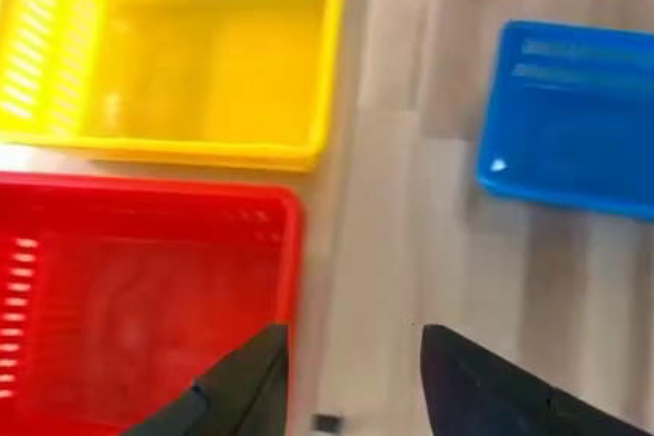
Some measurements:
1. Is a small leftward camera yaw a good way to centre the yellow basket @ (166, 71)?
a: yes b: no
a
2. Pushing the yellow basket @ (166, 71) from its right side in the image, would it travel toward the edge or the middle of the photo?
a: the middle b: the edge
b
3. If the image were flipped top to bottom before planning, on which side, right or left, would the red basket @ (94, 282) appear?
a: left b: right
a
